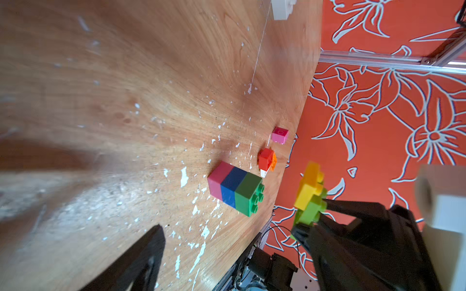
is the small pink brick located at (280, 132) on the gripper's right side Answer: Yes
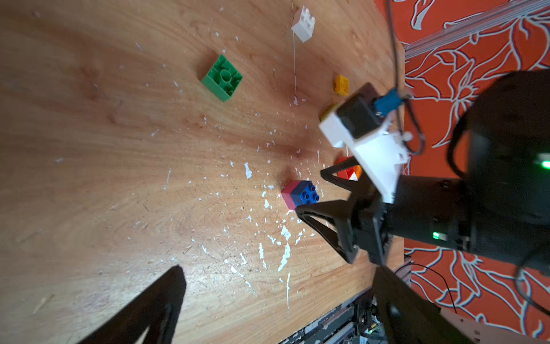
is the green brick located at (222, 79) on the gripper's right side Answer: No
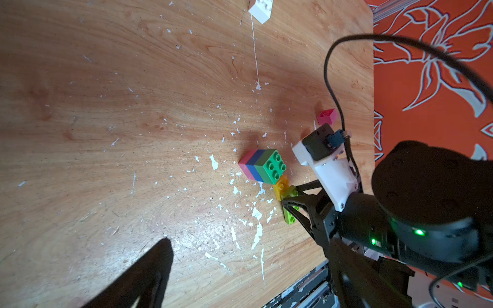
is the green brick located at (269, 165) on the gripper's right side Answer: Yes
